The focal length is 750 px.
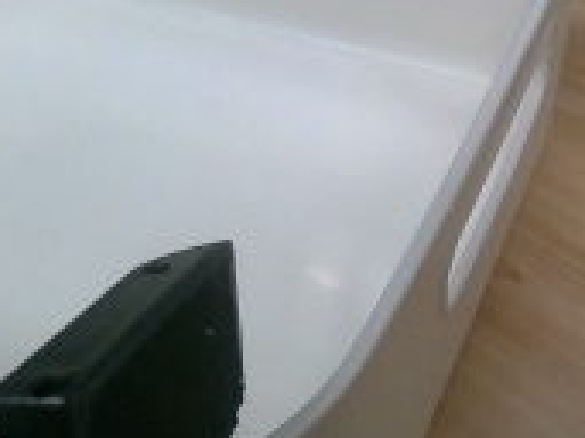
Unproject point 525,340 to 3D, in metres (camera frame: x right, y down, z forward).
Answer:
(0.062, 0.033, 0.193)

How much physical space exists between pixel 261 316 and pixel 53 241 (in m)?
0.07

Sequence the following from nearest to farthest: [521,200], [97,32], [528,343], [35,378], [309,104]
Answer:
[35,378] → [528,343] → [521,200] → [309,104] → [97,32]

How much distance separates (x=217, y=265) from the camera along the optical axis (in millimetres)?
94

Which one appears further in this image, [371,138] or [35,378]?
[371,138]

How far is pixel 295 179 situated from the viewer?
236 millimetres

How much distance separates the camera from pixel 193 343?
86 mm

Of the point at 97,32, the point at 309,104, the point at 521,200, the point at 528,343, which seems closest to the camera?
the point at 528,343

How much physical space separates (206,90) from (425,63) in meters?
0.07

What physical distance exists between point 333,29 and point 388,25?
0.069ft

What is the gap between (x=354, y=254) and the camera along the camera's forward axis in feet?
0.70

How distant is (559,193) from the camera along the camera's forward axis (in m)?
0.22

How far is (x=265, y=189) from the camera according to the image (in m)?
0.24

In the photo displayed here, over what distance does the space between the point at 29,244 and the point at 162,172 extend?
43 mm

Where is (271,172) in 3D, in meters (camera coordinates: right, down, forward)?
(-0.005, -0.014, 0.239)

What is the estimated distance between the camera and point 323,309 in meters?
0.21

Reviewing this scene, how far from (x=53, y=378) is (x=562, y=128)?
0.681ft

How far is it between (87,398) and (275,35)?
22.5 centimetres

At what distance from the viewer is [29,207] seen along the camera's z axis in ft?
0.81

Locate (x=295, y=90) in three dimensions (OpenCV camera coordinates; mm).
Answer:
(2, -43, 259)

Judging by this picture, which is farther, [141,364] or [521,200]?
[521,200]

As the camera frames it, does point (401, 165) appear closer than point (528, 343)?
No

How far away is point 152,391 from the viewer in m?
0.08
